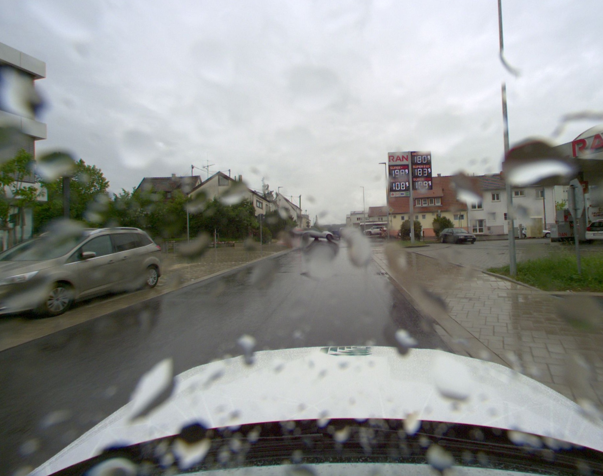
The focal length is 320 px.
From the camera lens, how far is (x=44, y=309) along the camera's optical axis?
6.39 m

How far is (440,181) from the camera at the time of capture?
4848cm

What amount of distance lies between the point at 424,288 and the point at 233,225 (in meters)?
34.3

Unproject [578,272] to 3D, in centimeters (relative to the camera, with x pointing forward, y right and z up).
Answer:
(656, 640, -79)

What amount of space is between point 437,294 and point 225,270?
26.7ft

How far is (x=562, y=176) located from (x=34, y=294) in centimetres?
2718

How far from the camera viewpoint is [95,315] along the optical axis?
21.5 feet

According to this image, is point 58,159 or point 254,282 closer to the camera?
point 254,282

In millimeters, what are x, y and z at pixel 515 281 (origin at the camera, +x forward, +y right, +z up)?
(7379, 5400, -1083)

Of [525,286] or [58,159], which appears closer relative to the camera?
[525,286]

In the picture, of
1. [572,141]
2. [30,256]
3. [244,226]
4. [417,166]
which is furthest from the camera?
[244,226]

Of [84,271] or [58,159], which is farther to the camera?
[58,159]

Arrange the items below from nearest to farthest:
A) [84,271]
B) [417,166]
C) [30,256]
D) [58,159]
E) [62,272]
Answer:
1. [30,256]
2. [62,272]
3. [84,271]
4. [417,166]
5. [58,159]

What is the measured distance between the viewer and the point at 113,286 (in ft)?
26.1

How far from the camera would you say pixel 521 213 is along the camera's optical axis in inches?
1642

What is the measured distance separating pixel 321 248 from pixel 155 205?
22544 mm

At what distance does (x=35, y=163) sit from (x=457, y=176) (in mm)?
49765

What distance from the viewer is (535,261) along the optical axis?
7.88 meters

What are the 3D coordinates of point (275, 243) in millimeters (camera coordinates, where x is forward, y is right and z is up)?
(45607, -3404, -621)

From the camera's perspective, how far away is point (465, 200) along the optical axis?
4504cm

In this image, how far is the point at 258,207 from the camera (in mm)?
48612

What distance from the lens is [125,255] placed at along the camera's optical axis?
8367mm

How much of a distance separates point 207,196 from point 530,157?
38.0 meters
